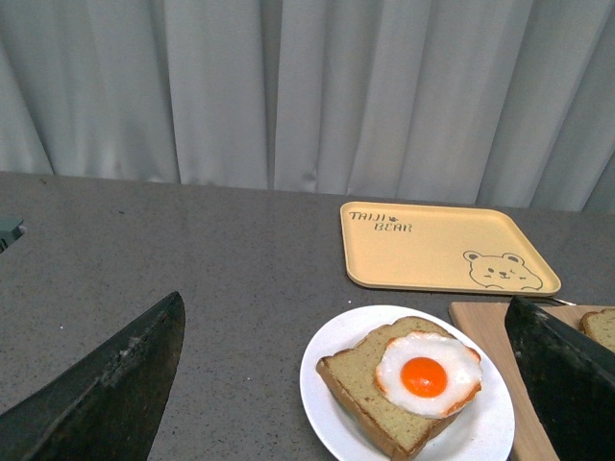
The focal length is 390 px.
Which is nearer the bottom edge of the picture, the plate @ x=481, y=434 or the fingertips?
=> The plate @ x=481, y=434.
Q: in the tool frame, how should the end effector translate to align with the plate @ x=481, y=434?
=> Right: 14.6 centimeters / down: 25.0 centimeters.
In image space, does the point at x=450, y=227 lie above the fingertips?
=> Yes.
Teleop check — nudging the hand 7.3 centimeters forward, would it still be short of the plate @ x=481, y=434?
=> Yes.
